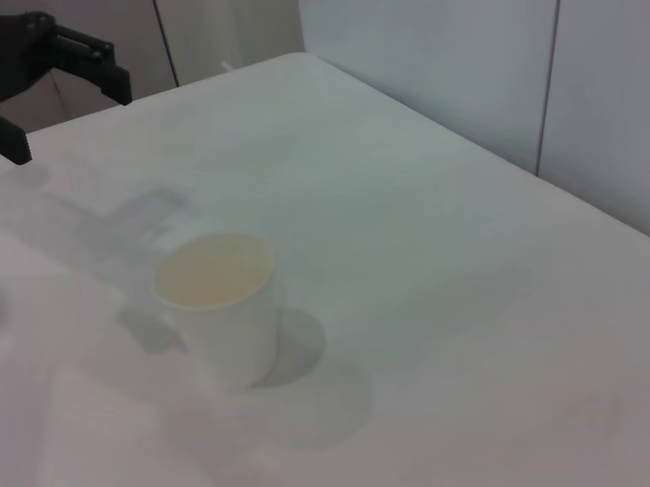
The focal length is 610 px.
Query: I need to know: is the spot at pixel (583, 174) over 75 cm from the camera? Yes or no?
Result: No
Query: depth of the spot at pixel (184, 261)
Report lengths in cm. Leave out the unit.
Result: 39.3
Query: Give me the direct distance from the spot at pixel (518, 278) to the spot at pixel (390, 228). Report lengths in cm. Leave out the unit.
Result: 11.6
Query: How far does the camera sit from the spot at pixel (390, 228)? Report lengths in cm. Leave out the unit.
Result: 52.6
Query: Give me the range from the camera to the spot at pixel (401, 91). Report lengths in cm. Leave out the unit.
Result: 71.1
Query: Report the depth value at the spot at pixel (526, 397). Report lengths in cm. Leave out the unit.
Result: 38.1
